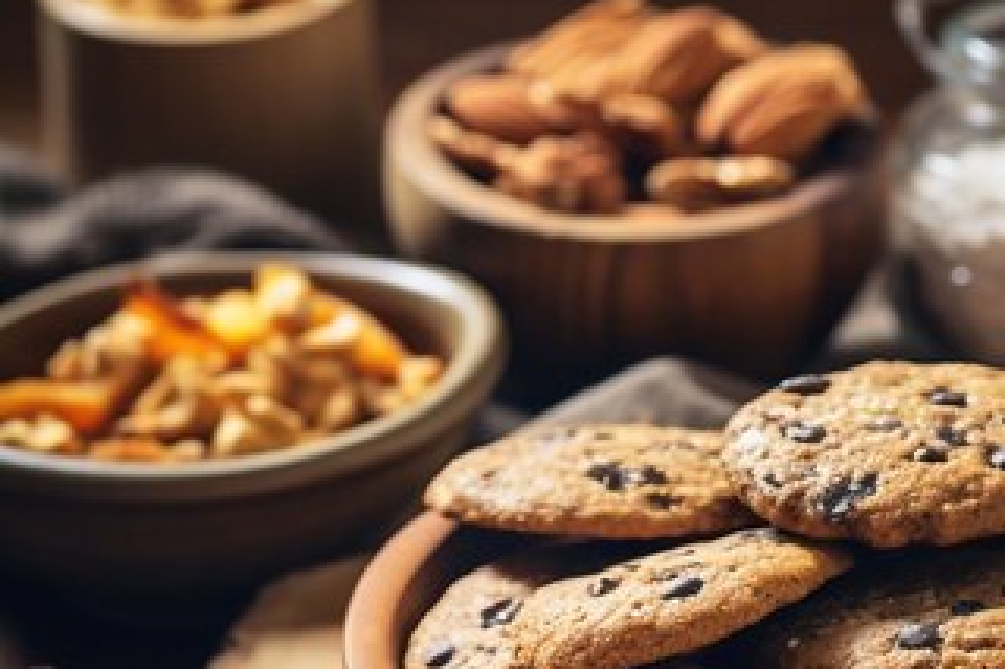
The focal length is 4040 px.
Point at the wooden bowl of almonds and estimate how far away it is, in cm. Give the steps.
Position in the image: (642, 190)
Opposite edges: (384, 171), (874, 202)
Size in pixels = sqrt((874 - 384)**2 + (202 - 171)**2) = 491 px
True size ~ 10.8 cm
Depth = focal length * true size / size in pixels = 4040 * 10.8 / 491 = 88.9 cm
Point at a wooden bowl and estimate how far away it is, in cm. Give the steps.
Position in the image: (635, 262)
Opposite edges: (391, 218), (855, 287)
Size in pixels = sqrt((855 - 391)**2 + (287 - 218)**2) = 469 px
True size ~ 10.2 cm
Depth = focal length * true size / size in pixels = 4040 * 10.2 / 469 = 87.9 cm
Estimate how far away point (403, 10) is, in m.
1.143
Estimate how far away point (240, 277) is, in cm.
87.3
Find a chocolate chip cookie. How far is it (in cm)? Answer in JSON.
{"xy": [924, 629], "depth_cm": 68.4}
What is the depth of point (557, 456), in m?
0.731
